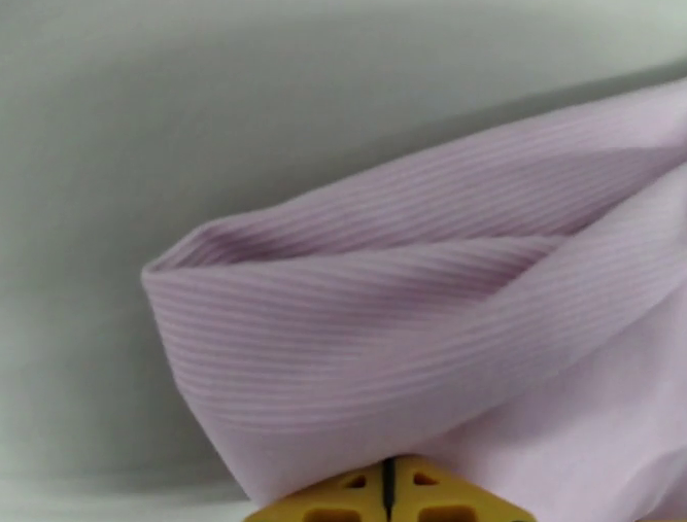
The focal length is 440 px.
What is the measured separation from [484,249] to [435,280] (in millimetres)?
11

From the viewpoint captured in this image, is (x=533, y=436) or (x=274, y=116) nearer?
(x=274, y=116)

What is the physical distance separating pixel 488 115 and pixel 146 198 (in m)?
0.064

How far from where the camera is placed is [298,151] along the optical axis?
71 millimetres

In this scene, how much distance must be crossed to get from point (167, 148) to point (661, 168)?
11.0 cm

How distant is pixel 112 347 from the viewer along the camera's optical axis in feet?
0.237

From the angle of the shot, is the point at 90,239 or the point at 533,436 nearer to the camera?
the point at 90,239

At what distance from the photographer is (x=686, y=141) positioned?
8.4 cm

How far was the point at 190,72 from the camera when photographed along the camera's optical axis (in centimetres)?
6.4

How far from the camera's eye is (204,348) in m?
0.069

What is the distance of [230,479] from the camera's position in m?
0.084

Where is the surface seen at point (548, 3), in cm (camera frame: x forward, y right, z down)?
(7.2, 4.3, -5.6)

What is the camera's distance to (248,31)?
64 millimetres

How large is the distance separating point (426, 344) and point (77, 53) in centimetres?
8.3

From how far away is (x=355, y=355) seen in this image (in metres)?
0.074

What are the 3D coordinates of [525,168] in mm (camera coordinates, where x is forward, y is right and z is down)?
(76, 34, -18)

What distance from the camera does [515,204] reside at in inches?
3.02

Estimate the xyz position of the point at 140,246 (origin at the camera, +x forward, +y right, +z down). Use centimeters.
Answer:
(6.9, -3.6, -0.3)

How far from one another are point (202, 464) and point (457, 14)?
0.105m

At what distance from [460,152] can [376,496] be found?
64 millimetres
